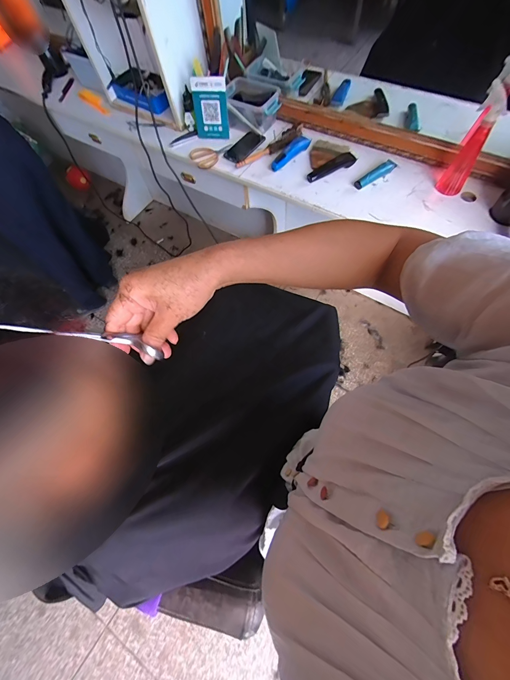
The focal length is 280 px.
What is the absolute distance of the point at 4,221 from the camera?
1.087 m

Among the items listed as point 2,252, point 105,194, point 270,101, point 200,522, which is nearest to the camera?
point 200,522

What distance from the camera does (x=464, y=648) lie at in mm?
128

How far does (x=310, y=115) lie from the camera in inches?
38.34

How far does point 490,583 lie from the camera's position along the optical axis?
0.140m

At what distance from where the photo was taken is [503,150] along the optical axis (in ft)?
3.614

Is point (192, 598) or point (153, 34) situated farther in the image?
point (153, 34)

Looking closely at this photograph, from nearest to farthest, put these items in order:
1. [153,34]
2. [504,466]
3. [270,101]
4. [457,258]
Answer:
[504,466]
[457,258]
[153,34]
[270,101]

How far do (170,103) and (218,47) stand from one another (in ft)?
0.766

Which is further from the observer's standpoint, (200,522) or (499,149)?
(499,149)

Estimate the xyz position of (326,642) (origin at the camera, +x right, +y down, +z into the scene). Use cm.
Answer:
(4.5, 19.0, 17.8)

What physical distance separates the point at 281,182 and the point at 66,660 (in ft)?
6.112

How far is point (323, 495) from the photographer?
244mm

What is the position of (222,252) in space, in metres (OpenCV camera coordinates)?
(-0.030, -0.081, 0.261)

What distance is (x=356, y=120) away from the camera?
0.960 meters

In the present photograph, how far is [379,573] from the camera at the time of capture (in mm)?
172

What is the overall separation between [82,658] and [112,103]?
2.140 m

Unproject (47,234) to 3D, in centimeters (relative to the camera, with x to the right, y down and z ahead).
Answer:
(-87.7, -44.3, 120.0)

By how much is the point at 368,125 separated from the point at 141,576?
128.9cm

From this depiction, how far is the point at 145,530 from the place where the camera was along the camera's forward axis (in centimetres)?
36.5

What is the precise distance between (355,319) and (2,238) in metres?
1.636

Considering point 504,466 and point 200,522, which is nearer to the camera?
point 504,466

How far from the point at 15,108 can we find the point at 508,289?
9.233 ft
